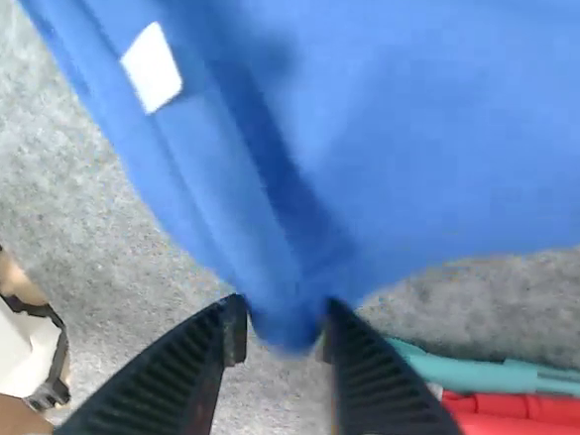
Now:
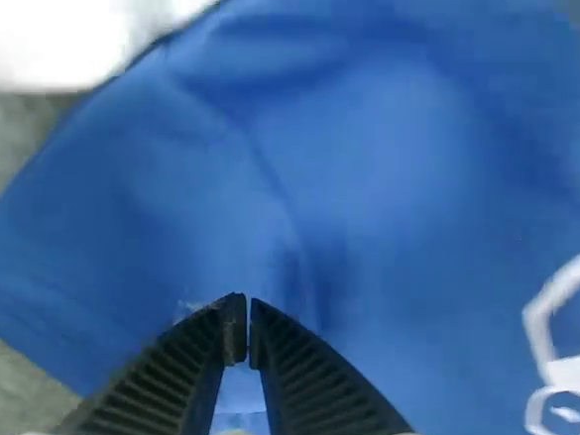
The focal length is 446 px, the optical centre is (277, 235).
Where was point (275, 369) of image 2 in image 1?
on the gripper
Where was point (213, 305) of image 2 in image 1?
on the gripper
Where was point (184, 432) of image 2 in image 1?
on the gripper
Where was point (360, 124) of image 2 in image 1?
out of view
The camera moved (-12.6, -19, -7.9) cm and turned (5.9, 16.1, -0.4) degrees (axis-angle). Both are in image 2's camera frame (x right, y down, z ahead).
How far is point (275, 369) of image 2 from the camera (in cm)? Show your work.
Same point in image 1: it moves with the camera, so can't triangulate
Depth ≈ 10.2 cm
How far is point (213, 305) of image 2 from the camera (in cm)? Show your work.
Same point in image 1: it moves with the camera, so can't triangulate
Depth ≈ 12.6 cm
